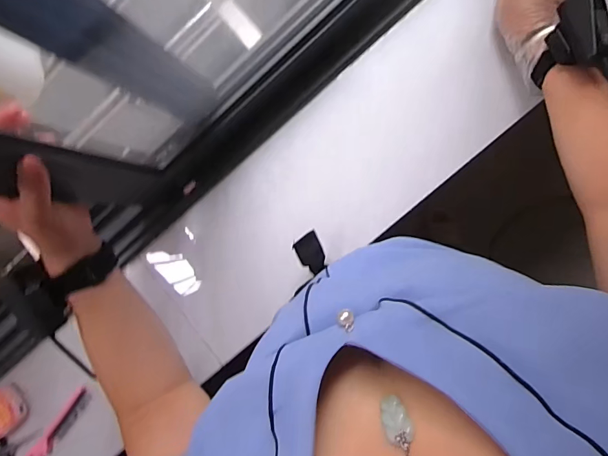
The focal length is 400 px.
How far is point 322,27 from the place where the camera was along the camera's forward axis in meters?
0.463

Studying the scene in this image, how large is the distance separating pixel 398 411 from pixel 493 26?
442 millimetres

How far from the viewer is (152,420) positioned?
38.5cm

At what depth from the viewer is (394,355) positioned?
21.9cm

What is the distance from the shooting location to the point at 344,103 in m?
0.511

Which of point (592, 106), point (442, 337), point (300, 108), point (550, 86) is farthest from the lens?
point (300, 108)

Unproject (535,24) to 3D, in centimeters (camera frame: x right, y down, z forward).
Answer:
(24.2, -21.3, 41.0)

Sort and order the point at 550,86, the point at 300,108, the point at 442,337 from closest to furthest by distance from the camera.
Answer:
the point at 442,337 < the point at 550,86 < the point at 300,108

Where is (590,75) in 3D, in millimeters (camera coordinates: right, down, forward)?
(265, -140, 359)

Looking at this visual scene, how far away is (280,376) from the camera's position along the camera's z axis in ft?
0.786

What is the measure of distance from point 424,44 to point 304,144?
194 mm

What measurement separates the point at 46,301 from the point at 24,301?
0.017m

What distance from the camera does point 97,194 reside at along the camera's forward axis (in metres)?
0.555

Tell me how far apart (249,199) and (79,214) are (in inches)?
7.84

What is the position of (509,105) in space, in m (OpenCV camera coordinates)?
(0.240, -0.143, 0.460)

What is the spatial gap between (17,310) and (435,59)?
526 mm

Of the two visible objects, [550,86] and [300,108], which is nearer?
[550,86]

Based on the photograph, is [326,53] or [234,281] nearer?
[326,53]

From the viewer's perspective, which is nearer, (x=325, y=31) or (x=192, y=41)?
(x=325, y=31)

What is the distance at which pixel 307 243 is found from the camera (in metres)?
0.469

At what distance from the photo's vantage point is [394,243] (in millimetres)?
458

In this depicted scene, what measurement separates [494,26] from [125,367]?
21.44 inches

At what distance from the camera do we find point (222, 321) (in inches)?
21.52
